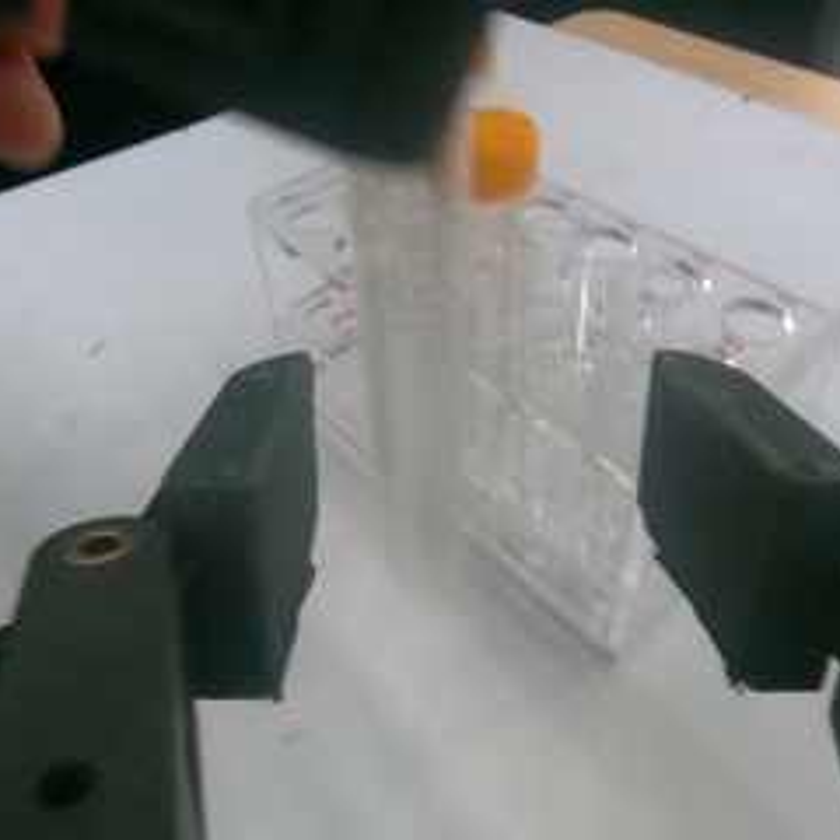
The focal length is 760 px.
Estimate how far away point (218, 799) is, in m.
0.184
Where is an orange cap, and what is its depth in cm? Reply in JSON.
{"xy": [505, 134], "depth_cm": 15.0}
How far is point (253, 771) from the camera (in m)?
0.188
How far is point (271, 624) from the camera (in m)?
0.080
